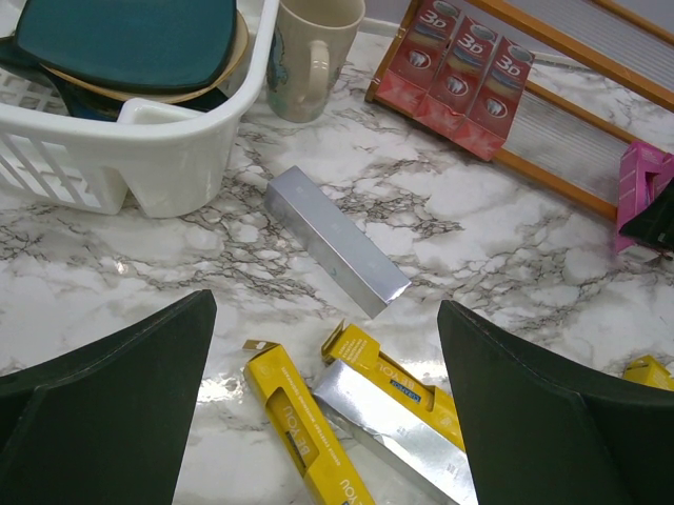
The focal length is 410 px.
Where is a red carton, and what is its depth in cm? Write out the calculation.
Location: (482, 132)
Endpoints: (479, 90), (517, 109)
Size in pixels = √((517 - 479)² + (109 - 90)²) = 42 px
Physical size ≈ 5.4 cm
Depth = focal length × physical size / size in pixels = 410 × 5.4 / 42 = 52.7 cm
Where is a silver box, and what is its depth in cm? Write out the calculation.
Location: (354, 262)
Endpoints: (272, 179), (391, 300)
Size in pixels = √((391 - 272)² + (300 - 179)²) = 170 px
Physical size ≈ 16.6 cm
Depth = focal length × physical size / size in pixels = 410 × 16.6 / 170 = 40.0 cm
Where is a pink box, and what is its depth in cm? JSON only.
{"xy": [642, 160], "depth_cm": 53.9}
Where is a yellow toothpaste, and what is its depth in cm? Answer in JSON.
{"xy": [350, 344], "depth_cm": 36.8}
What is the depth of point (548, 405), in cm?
7.2
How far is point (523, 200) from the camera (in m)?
0.546
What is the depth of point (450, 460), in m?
0.340
